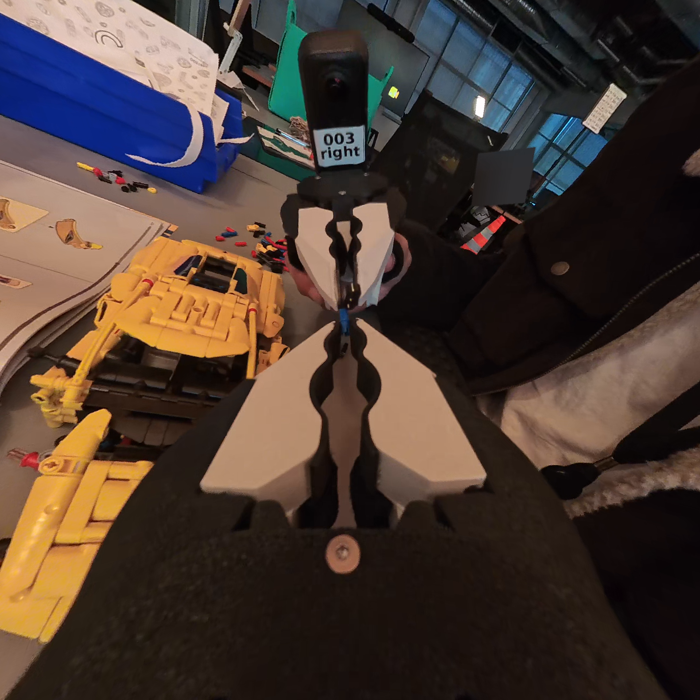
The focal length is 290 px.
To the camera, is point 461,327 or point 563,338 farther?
point 461,327

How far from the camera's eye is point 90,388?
0.490ft

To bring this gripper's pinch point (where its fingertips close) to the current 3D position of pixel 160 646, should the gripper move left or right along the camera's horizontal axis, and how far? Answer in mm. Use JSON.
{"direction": "left", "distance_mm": 26}

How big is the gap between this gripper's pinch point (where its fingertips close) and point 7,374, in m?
0.189

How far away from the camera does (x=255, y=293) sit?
242mm

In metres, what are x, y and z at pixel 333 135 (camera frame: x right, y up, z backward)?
(-0.012, 0.164, -0.225)

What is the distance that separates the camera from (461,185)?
1083 mm

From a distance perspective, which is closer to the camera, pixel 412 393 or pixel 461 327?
pixel 412 393

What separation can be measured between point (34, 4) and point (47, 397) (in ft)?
1.726

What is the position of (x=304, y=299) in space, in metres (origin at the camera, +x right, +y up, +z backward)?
(-0.056, 0.063, -0.363)

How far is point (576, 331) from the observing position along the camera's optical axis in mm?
290

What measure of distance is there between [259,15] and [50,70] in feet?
22.843

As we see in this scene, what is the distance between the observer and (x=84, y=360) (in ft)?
0.475

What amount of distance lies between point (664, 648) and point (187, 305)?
1.118 ft

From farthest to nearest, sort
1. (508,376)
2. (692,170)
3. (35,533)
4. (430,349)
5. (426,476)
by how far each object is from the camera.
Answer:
(430,349), (508,376), (692,170), (35,533), (426,476)

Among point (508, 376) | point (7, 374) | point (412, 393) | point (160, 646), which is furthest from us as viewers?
point (508, 376)

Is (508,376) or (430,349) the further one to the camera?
(430,349)

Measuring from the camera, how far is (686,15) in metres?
2.603

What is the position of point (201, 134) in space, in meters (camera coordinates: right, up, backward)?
(-0.180, 0.262, -0.357)

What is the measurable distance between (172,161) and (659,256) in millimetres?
544

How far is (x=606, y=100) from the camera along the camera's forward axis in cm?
273.1

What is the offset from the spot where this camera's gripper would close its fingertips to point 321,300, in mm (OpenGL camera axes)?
(-23, 25, -81)

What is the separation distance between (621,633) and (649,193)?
33.3 centimetres

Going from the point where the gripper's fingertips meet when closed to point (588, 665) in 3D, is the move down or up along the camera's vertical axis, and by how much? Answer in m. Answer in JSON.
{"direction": "down", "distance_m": 0.056}

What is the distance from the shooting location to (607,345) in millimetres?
270

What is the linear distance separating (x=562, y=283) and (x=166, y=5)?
25.255 feet

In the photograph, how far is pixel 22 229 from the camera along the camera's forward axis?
249mm
